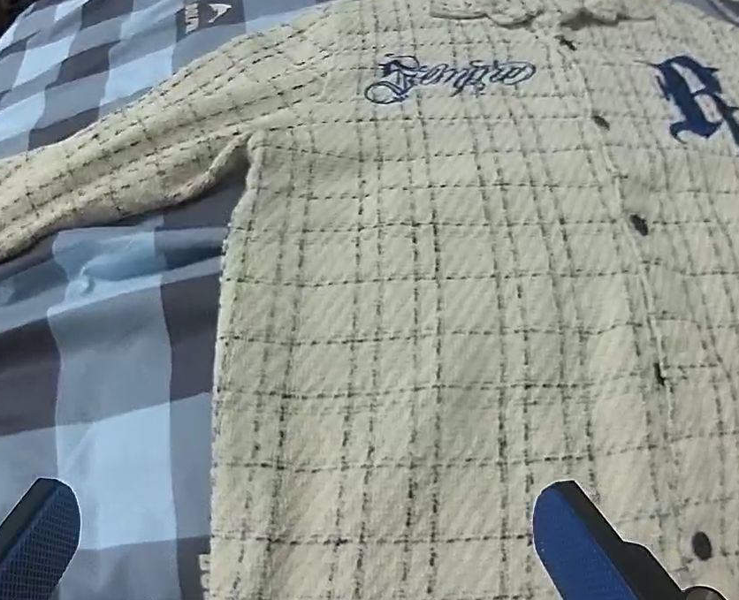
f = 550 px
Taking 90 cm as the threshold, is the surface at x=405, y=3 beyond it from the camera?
nope
